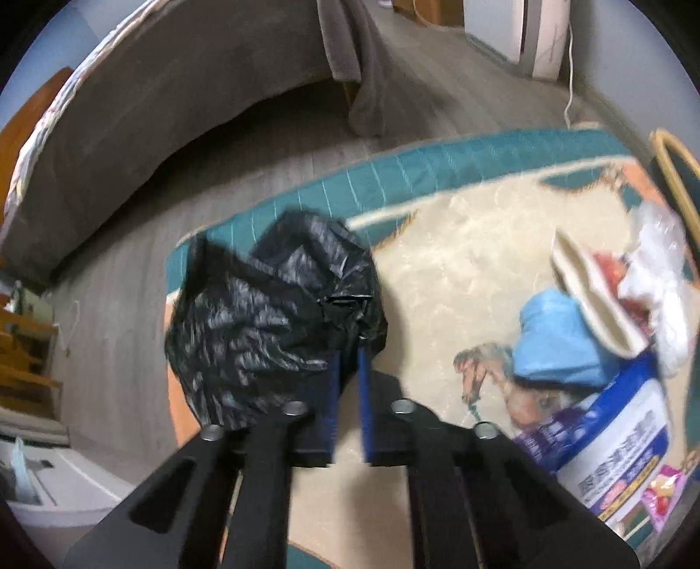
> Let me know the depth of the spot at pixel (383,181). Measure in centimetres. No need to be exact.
It's about 18 cm away.
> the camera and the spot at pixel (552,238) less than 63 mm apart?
no
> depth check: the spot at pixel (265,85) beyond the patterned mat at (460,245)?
yes
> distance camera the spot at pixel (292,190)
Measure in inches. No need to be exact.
8 in, roughly.
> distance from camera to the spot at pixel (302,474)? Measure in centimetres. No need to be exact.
About 13 cm.
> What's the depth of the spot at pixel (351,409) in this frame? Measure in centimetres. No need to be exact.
Roughly 14 cm.
